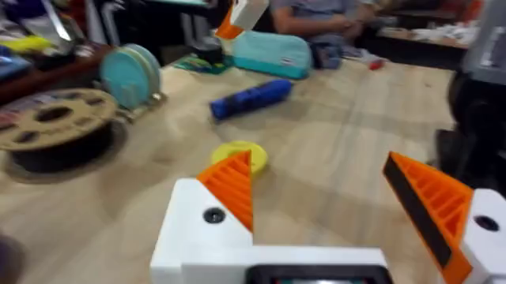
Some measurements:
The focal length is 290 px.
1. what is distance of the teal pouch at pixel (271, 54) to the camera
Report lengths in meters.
about 0.782 meters
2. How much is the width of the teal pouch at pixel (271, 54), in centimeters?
about 10.3 centimeters
